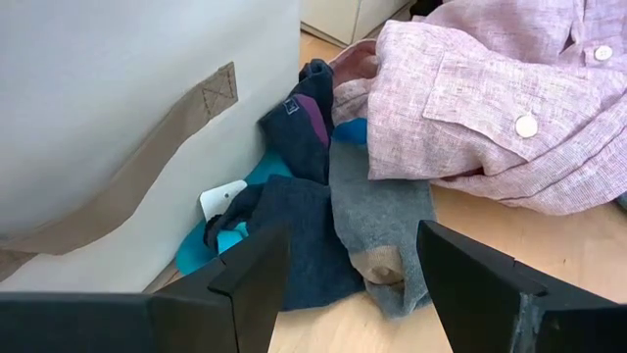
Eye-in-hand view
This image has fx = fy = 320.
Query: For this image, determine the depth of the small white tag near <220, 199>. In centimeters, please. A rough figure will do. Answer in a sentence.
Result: Along the camera's viewing axis, the small white tag near <220, 199> is 22 centimeters out.
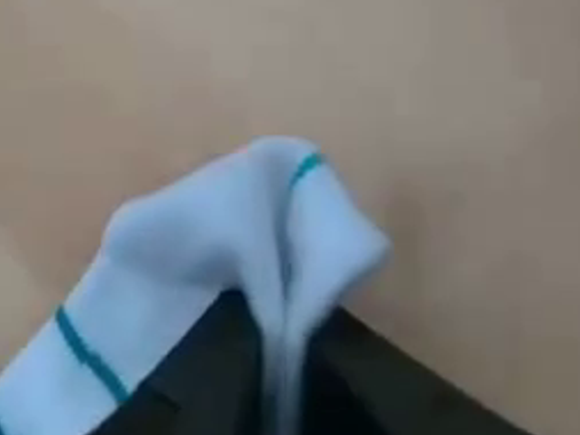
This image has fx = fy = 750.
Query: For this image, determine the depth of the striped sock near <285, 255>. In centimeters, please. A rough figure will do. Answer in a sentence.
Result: Along the camera's viewing axis, the striped sock near <285, 255> is 10 centimeters out.
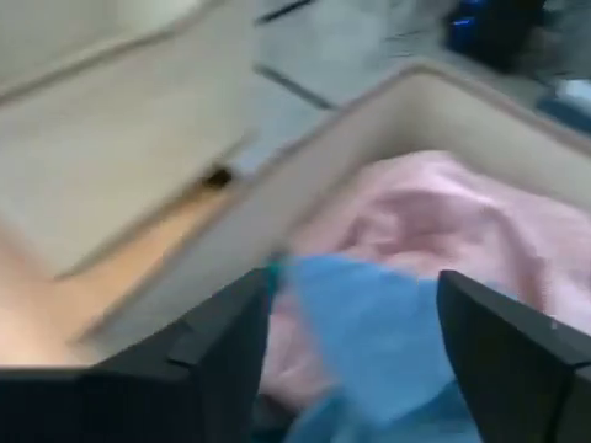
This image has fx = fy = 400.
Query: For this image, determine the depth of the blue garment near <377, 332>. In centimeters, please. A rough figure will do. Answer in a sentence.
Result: Along the camera's viewing axis, the blue garment near <377, 332> is 21 centimeters out.
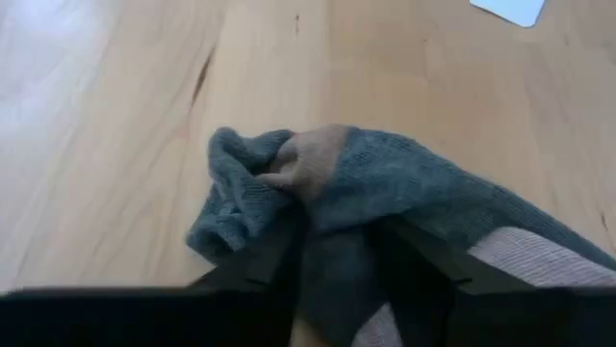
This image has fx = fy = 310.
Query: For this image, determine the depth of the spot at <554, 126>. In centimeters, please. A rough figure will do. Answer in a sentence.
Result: Along the camera's viewing axis, the spot at <554, 126> is 12 centimeters out.
